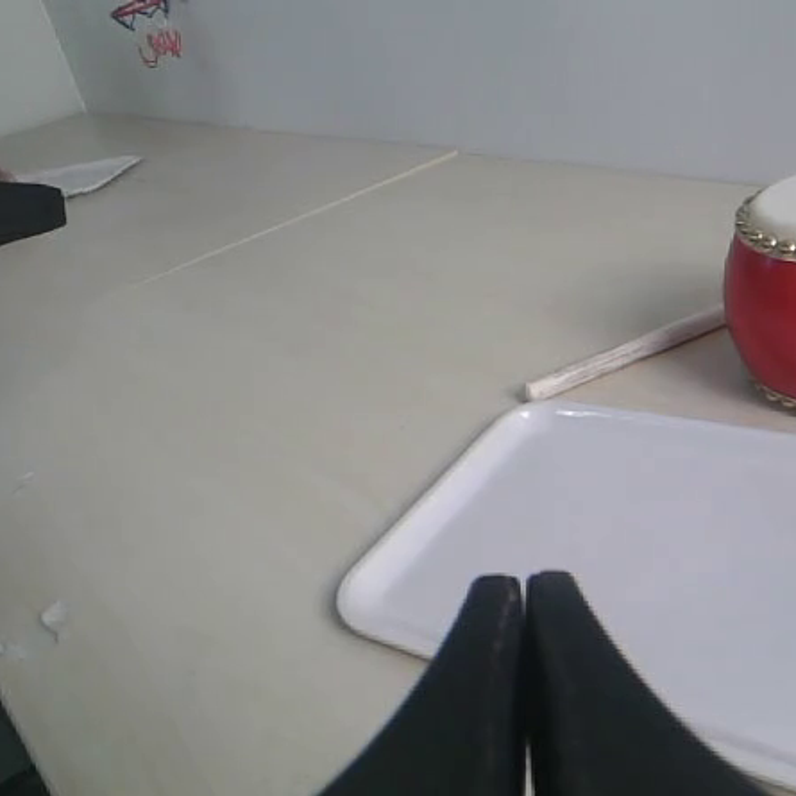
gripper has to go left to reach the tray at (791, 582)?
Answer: No.
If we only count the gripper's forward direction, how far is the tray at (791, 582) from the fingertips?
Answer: 22.9 centimeters.
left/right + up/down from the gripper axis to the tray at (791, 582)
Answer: Right by 12.3 centimeters / down by 13.7 centimeters.
